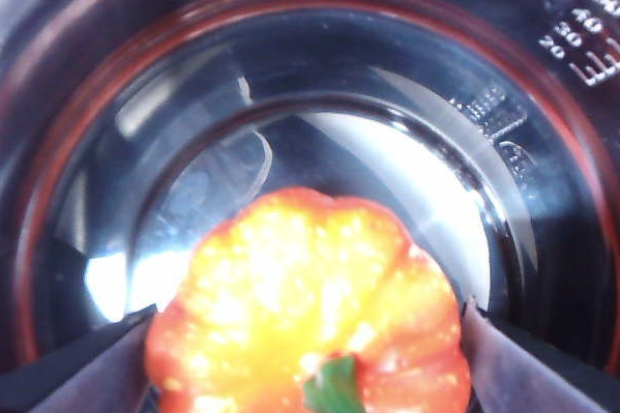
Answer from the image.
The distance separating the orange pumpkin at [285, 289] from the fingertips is 3.9 centimetres.
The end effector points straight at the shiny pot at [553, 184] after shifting 7.8 centimetres to the right and 3.0 centimetres up.
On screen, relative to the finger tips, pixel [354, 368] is lower.
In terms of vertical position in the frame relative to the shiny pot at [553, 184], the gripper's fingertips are further down.
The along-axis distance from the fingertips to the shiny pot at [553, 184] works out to 3.0 centimetres.
